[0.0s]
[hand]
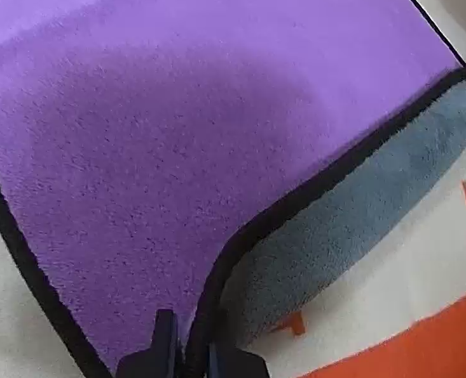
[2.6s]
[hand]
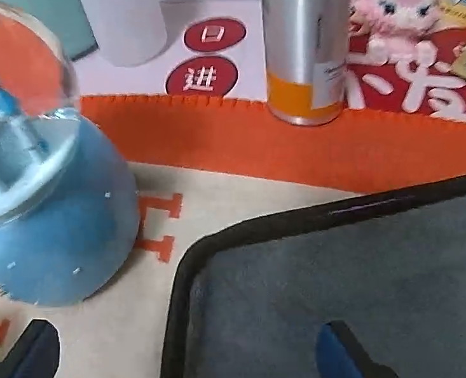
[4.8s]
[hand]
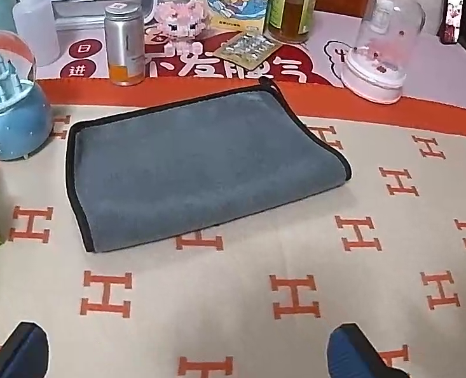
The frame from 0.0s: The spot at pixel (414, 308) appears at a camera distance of 176 mm.
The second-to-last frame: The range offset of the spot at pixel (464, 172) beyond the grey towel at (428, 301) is 54 mm.
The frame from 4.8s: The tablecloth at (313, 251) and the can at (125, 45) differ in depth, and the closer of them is the tablecloth.
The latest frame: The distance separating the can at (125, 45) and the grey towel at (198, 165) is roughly 199 mm.
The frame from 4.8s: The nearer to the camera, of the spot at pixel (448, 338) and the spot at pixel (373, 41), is the spot at pixel (448, 338).
